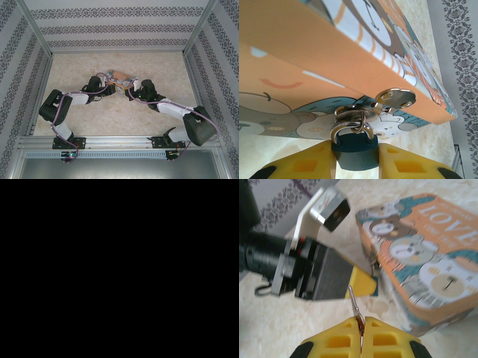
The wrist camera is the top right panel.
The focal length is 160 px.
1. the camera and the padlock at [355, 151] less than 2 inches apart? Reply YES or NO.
NO
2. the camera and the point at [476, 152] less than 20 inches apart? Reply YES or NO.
NO
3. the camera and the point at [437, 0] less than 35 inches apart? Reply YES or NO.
YES
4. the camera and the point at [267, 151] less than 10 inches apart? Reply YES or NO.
YES
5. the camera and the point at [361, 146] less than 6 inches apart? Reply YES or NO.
YES
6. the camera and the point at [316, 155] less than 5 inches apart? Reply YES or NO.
YES
